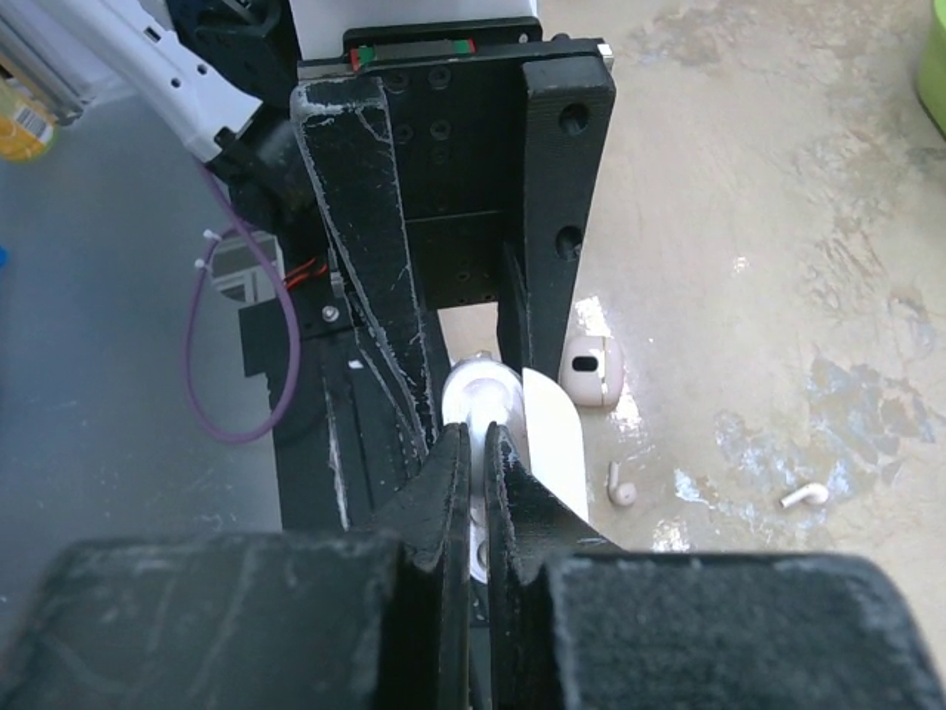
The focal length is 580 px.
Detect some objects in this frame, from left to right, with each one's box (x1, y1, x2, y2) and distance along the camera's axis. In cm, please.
1. white earbud: [608, 462, 637, 507]; 40.2 cm
2. white earbud: [780, 482, 829, 509]; 38.1 cm

